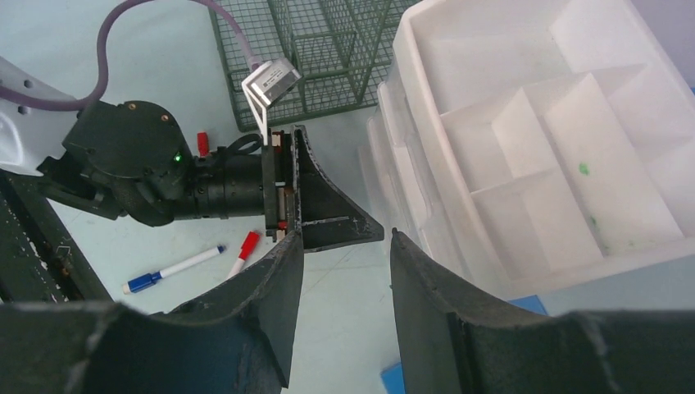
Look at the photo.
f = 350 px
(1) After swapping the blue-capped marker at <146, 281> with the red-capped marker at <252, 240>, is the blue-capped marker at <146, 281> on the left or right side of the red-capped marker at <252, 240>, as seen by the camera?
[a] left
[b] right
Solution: [b] right
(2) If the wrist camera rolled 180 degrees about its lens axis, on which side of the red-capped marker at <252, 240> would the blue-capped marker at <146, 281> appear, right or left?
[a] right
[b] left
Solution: [a] right
